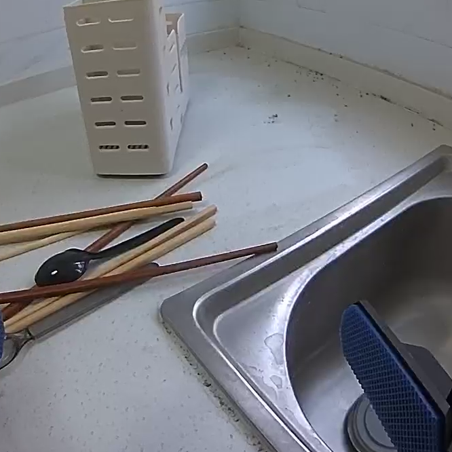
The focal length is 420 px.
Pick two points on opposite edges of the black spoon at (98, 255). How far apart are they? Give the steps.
Actual size ≈ 10.0 cm
Opposite edges: (35, 277), (159, 235)
Size in pixels = √((159 − 35)² + (277 − 235)²) = 131 px
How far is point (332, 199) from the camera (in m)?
0.347
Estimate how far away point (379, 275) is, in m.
0.358
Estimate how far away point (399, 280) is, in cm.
38.6
